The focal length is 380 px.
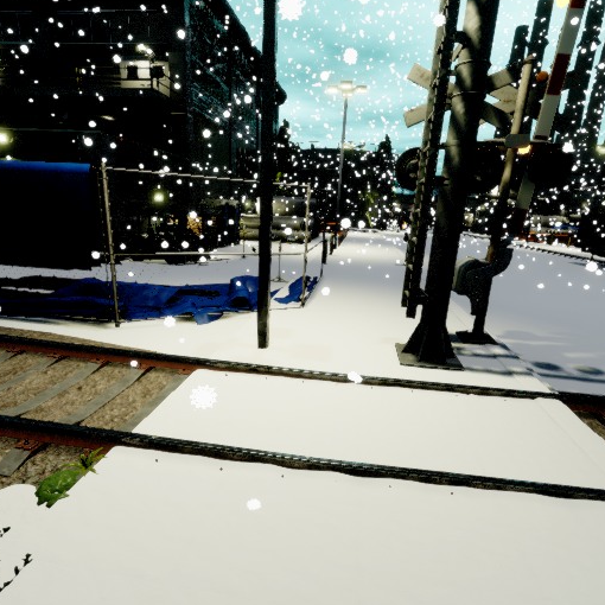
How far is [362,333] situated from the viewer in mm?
7997

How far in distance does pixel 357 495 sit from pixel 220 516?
1213 millimetres

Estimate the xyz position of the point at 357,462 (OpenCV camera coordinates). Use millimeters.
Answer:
(560, 1634, 3772)

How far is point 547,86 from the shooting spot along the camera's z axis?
6.86 metres

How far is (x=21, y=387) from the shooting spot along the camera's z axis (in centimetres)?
514

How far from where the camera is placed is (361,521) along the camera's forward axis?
9.91 ft

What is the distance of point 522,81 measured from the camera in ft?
22.5

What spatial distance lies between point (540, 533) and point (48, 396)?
5.66 meters

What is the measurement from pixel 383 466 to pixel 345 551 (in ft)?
3.20

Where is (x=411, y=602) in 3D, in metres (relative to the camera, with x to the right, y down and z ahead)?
(0.71, 1.97, 2.37)

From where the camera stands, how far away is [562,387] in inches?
256

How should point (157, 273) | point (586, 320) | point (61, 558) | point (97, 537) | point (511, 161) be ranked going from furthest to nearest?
point (157, 273), point (586, 320), point (511, 161), point (97, 537), point (61, 558)

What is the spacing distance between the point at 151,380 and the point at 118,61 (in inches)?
204

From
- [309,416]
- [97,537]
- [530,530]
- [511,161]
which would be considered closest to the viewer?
[97,537]

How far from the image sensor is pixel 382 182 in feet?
214

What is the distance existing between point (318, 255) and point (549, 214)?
63794 mm

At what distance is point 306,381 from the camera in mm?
5595

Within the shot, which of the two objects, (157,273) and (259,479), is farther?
(157,273)

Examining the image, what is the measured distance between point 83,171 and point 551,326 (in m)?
11.8

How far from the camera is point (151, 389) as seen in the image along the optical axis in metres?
5.35

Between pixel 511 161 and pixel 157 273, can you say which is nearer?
pixel 511 161

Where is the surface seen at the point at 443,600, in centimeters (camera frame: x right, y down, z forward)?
(93, 198, 240)
